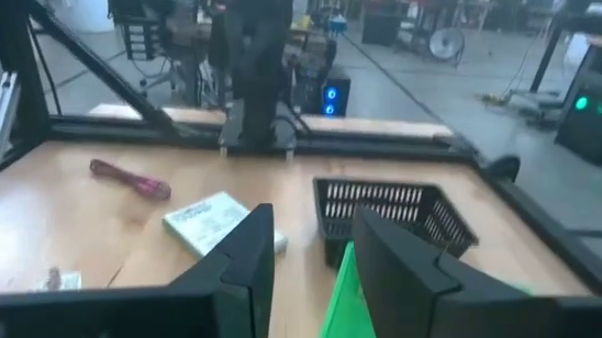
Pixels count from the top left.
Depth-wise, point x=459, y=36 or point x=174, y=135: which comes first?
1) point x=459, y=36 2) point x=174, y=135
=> 2
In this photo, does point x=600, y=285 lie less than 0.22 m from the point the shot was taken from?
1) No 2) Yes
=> 1
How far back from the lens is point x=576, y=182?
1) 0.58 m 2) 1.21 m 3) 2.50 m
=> 3
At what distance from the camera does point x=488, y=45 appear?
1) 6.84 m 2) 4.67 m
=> 2
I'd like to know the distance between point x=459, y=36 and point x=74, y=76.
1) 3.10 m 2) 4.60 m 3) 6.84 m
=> 2
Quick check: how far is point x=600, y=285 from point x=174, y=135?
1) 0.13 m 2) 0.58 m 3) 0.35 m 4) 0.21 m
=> 2
